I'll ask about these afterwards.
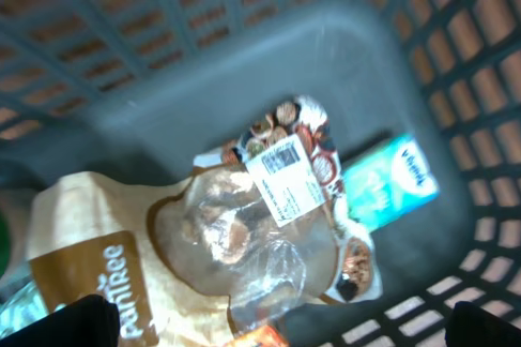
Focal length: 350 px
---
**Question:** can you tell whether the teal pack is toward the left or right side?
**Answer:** right

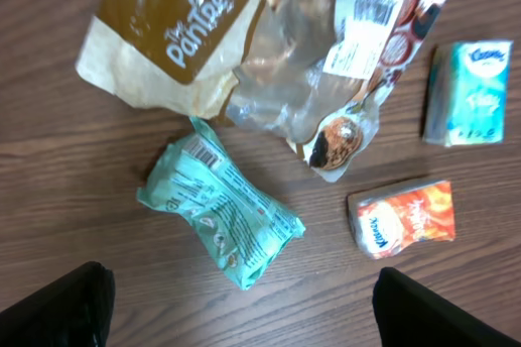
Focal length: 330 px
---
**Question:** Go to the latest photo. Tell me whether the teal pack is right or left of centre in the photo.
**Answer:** right

